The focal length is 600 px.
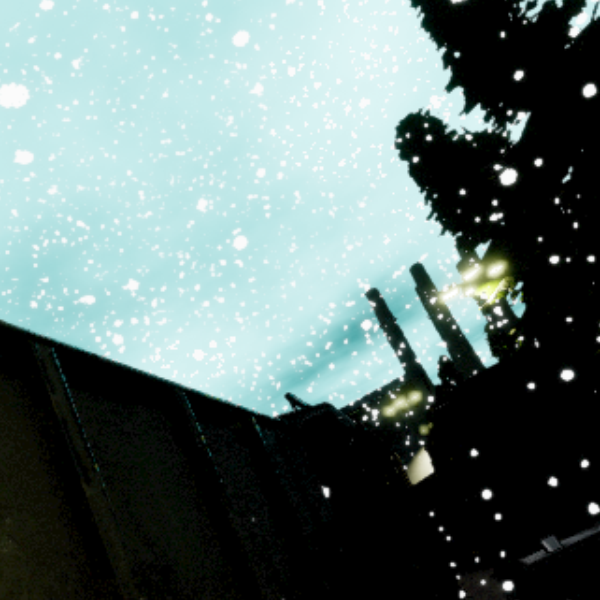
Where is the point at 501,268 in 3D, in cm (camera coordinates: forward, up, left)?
(2163, 97, -725)

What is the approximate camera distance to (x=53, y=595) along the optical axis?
174 cm

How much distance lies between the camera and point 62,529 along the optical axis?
195cm

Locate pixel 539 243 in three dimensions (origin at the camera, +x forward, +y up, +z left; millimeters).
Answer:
(20605, 1738, -8141)

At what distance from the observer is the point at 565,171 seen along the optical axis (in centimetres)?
1689

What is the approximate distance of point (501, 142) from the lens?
2980cm

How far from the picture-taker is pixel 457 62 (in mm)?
17717

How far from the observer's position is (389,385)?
58643 millimetres

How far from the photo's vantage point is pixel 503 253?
2103cm

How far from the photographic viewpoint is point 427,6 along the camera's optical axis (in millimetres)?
18356

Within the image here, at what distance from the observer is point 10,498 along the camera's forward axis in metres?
1.83
